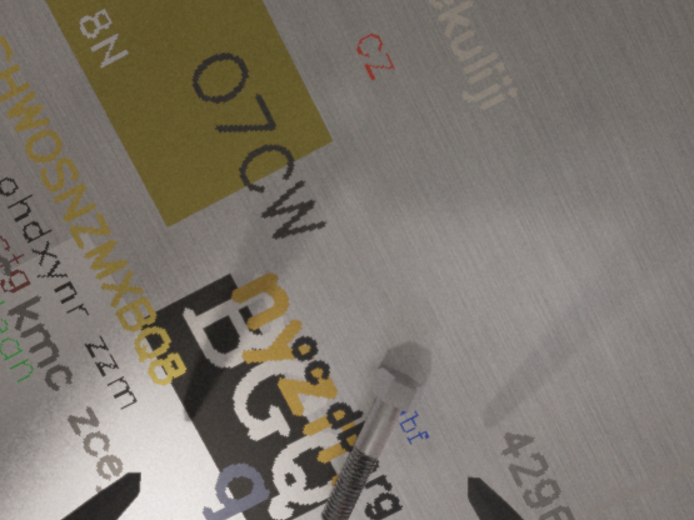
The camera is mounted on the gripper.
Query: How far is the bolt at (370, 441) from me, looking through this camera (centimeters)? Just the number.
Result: 16.2
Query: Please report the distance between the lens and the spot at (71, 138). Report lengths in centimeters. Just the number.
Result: 17.0
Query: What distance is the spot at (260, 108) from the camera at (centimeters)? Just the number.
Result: 17.2
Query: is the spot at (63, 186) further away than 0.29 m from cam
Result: Nope
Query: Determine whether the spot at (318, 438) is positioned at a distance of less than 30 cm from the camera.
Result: Yep
